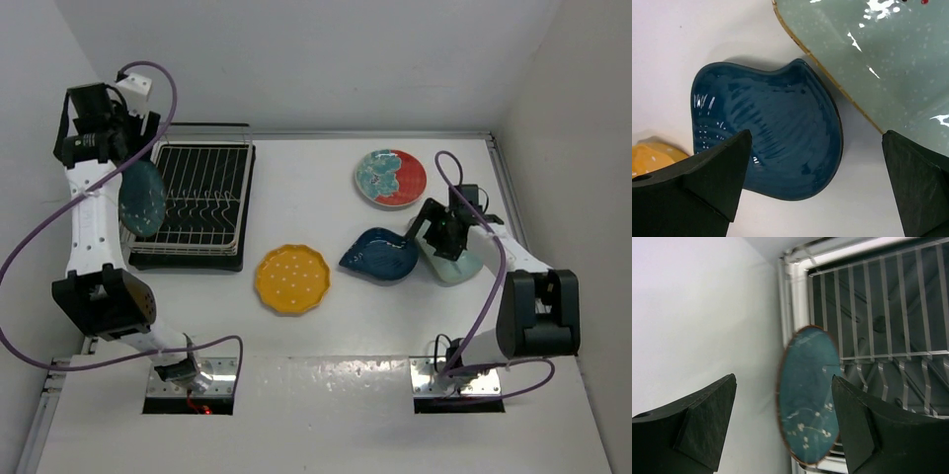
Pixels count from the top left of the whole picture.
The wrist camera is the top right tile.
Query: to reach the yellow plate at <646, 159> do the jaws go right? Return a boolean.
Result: False
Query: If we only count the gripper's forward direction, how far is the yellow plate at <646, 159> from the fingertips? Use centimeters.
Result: 8.6
